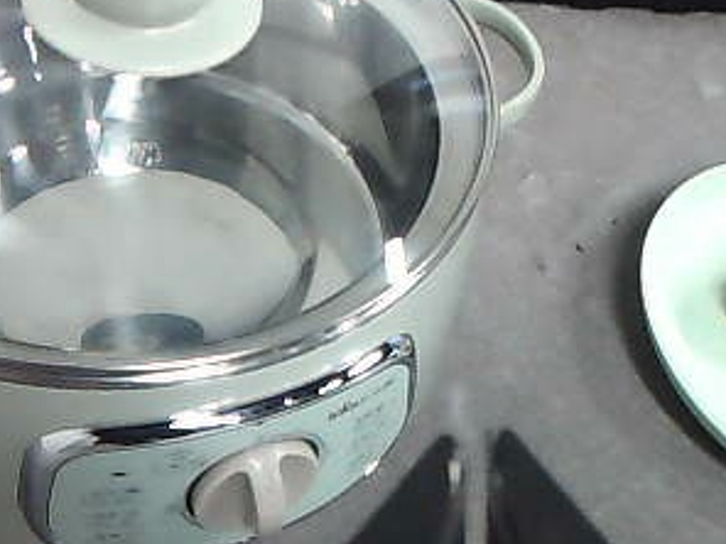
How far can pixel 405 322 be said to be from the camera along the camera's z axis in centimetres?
34.7

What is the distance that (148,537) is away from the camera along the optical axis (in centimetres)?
35.2

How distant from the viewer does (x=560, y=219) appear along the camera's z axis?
0.554 meters

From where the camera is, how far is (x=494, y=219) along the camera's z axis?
547 mm

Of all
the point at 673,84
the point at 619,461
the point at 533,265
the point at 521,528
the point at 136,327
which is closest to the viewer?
the point at 521,528

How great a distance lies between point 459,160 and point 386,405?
8.7 centimetres

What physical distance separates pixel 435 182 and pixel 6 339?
0.467ft

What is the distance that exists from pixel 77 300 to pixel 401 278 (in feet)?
0.507

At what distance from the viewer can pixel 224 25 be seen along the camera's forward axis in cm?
34.5

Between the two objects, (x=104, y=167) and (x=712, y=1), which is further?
(x=712, y=1)

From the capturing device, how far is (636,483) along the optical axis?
466 millimetres

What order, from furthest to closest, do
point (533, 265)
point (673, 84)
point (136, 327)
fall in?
point (673, 84), point (533, 265), point (136, 327)

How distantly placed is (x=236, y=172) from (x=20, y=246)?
9.0 centimetres

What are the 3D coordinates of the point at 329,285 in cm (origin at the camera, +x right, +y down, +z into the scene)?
(-1.3, 0.5, 45.0)

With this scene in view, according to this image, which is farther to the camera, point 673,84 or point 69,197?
point 673,84

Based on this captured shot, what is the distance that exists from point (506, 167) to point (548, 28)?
4.77 inches

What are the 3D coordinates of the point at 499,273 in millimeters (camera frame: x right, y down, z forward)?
(64, 1, 526)

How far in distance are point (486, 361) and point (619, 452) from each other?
0.069 metres

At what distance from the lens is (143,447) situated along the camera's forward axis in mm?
319

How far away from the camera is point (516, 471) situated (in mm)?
123

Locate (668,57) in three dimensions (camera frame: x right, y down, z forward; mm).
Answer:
(181, -128, 643)

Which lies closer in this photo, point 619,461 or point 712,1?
point 619,461

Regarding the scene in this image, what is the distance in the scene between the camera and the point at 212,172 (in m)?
0.481
